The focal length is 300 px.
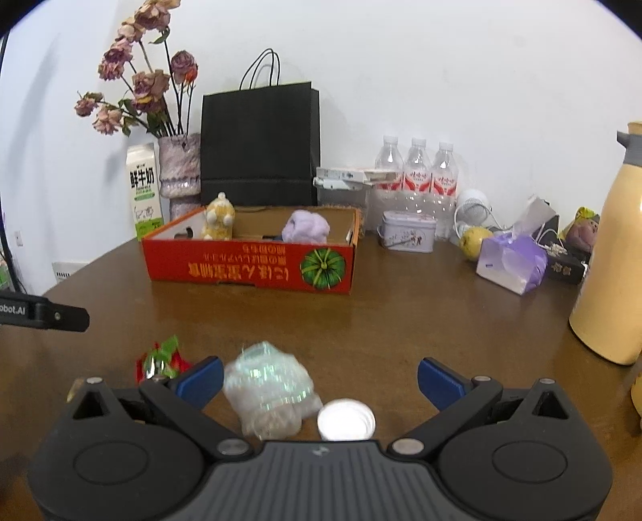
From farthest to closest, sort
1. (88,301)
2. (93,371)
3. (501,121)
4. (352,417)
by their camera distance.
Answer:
(501,121), (88,301), (93,371), (352,417)

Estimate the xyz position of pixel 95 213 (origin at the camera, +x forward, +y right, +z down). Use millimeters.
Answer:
(799, -793, -267)

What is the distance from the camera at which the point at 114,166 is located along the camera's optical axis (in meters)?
0.714

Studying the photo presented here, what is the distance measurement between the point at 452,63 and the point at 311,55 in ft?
1.058

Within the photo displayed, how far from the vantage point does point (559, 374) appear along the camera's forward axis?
24.5 centimetres

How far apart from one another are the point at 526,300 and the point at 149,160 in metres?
0.798

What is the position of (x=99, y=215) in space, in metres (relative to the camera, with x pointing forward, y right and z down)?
(0.800, -0.771, -0.256)

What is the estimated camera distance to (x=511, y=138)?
533 millimetres

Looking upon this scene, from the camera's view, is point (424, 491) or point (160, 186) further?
point (160, 186)

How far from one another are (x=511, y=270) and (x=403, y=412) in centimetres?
33.4

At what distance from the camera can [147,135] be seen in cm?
65.9

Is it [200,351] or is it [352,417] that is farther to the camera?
[200,351]

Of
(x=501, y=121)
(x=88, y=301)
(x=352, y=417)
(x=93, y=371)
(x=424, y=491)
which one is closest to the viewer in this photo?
(x=424, y=491)

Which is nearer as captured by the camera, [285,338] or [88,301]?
[285,338]

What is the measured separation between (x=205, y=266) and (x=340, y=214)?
287 millimetres

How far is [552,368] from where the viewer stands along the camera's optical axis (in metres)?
0.253

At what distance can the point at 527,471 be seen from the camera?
4.0 centimetres

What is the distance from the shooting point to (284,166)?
1.809 ft

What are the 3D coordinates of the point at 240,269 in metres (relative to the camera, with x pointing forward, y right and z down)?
(0.400, -0.112, -0.028)

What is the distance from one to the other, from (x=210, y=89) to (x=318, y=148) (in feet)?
1.104

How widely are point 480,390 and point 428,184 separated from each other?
59.5 centimetres

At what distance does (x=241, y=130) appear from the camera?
0.533m

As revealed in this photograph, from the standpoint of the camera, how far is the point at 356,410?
20.6 centimetres
